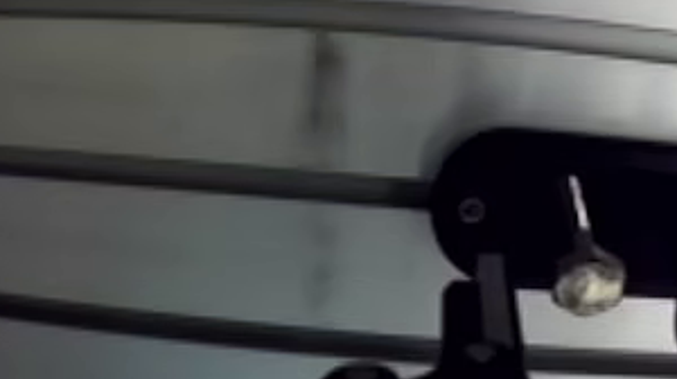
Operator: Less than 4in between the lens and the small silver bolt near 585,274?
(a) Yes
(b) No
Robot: b
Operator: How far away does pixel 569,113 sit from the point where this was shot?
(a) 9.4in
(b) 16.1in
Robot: a
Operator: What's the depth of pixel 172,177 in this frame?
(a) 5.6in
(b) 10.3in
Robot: b
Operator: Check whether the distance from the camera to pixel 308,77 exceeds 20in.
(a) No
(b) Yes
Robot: a
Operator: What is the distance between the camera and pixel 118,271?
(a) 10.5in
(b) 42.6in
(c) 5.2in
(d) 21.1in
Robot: a
